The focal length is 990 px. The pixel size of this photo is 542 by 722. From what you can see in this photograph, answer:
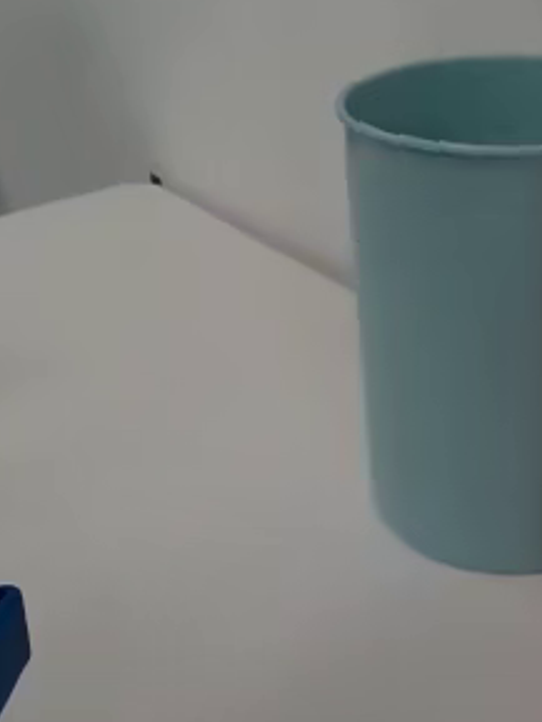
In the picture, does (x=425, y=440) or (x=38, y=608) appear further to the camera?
(x=38, y=608)

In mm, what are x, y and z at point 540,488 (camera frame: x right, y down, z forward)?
(127, 60, 456)

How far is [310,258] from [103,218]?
0.779 feet

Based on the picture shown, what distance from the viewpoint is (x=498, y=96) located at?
50.8 centimetres

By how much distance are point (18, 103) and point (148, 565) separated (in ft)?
3.37

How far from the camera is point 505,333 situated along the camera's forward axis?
16.30 inches

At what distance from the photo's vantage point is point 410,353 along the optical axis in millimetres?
446

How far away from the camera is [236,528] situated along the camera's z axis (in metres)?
0.54

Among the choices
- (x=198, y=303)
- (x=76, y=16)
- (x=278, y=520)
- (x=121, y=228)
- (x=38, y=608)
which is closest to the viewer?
(x=38, y=608)

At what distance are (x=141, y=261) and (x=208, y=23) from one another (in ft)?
0.71

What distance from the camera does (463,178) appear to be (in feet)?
1.25

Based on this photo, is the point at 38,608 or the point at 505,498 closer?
the point at 505,498

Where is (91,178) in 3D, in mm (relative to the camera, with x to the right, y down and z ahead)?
(-221, -228, 1250)

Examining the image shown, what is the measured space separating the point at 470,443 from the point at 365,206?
0.391 ft

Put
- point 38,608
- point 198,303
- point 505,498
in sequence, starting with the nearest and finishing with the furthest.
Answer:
point 505,498
point 38,608
point 198,303

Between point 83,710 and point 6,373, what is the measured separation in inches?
12.81

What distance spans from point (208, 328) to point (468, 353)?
34.9cm

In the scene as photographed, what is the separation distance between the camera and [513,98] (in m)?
0.51

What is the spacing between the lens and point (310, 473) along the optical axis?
1.897 ft

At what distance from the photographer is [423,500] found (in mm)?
488

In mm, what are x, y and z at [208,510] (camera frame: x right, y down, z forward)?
(-33, 83, 557)

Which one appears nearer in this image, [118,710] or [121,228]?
[118,710]

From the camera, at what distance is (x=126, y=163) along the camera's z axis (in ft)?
3.72
